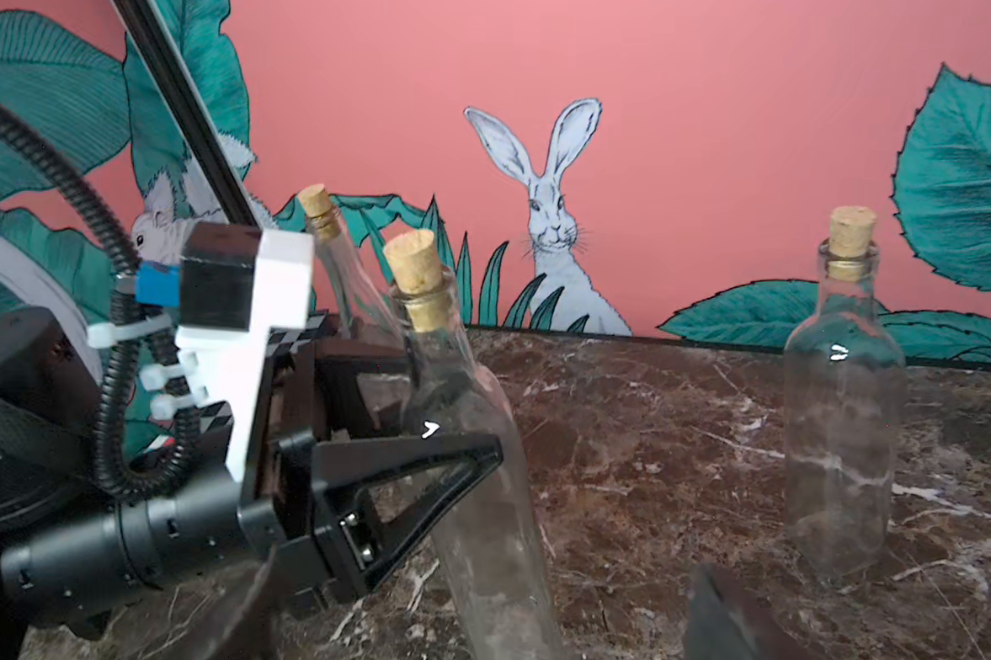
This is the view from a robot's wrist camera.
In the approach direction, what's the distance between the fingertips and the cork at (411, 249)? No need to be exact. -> Still 0.14 metres.
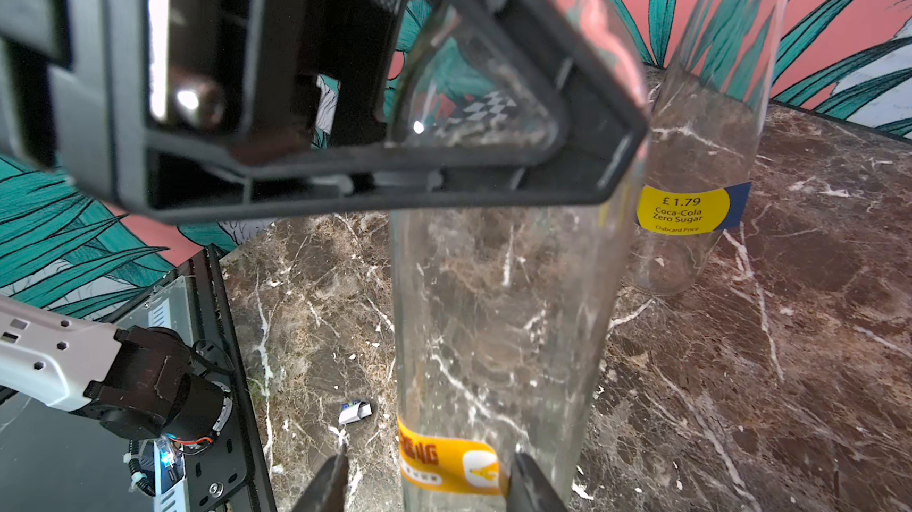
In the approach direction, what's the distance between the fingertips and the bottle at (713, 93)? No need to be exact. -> Still 0.17 metres.
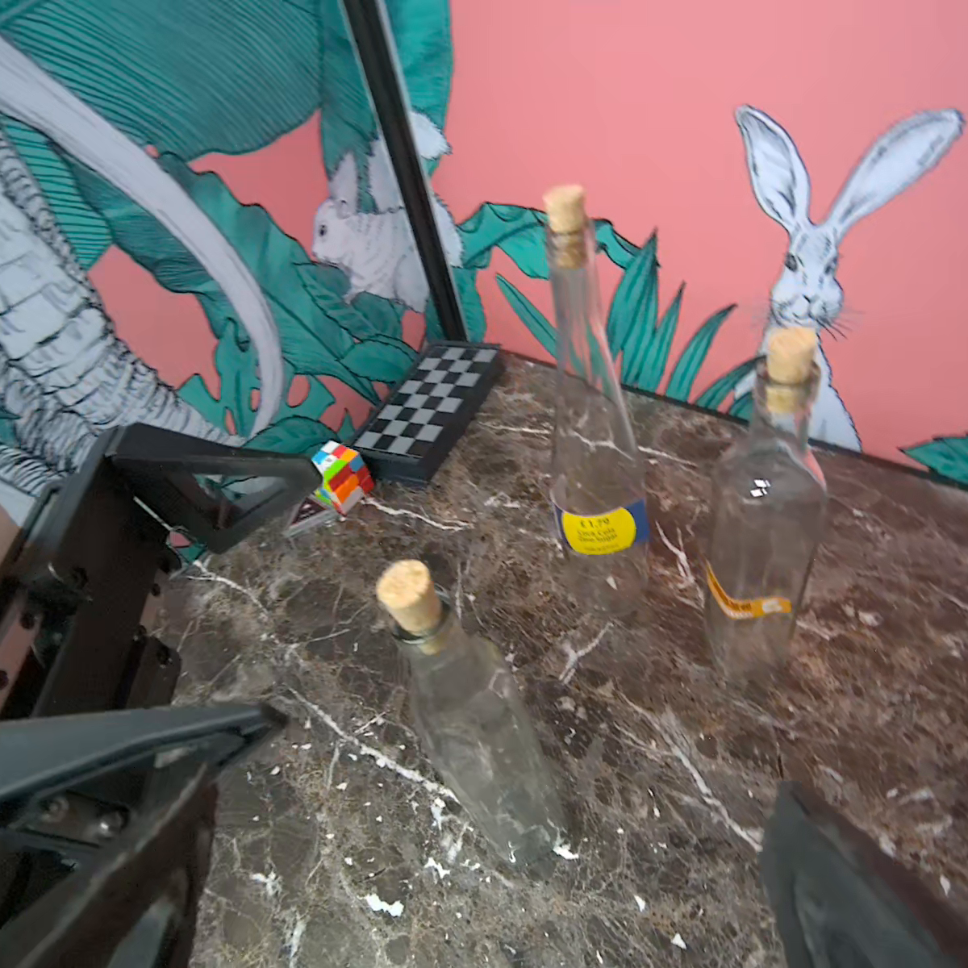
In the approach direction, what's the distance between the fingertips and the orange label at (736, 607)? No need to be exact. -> Still 0.24 metres.
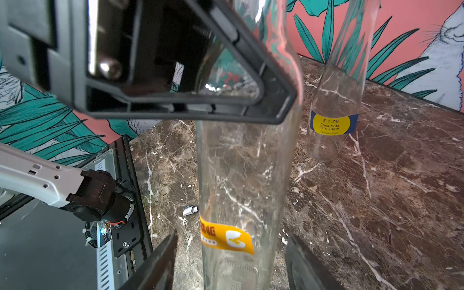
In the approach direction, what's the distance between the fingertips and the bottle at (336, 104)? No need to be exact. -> Still 0.20 metres.
